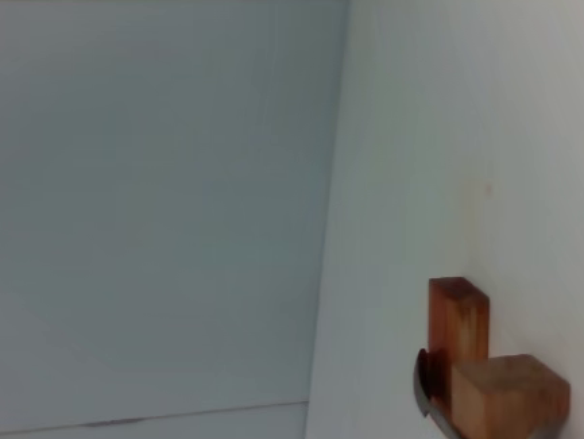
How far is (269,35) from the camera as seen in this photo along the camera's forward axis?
55.2cm

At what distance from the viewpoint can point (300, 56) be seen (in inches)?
22.23

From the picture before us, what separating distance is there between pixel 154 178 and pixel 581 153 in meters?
0.396

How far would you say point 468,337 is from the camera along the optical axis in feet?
1.093

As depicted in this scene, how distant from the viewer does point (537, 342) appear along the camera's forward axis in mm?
290

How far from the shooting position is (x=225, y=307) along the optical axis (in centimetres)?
68.2

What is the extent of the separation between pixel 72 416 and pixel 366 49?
0.427 metres

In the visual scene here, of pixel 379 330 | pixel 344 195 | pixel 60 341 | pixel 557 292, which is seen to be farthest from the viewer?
pixel 60 341

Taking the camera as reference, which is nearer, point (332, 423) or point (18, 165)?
point (18, 165)

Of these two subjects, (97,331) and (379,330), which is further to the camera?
(97,331)

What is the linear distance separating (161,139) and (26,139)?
0.298ft

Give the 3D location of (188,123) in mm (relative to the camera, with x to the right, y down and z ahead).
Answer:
(-74, -68, 578)

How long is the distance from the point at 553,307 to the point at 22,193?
0.421 meters

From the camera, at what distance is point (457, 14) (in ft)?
1.152

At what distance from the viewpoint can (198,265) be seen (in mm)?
652

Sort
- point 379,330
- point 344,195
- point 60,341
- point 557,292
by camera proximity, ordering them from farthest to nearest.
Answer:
point 60,341
point 344,195
point 379,330
point 557,292

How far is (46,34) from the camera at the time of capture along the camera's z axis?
525 millimetres

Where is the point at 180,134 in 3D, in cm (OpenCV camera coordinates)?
(-8.0, -6.1, 58.2)

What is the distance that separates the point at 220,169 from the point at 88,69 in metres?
0.120

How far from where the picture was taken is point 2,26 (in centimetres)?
51.8

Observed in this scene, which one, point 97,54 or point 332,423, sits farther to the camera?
point 332,423

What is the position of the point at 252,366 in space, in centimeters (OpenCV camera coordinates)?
(-3.5, 13.1, 72.9)

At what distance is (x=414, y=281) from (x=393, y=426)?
10.2 cm
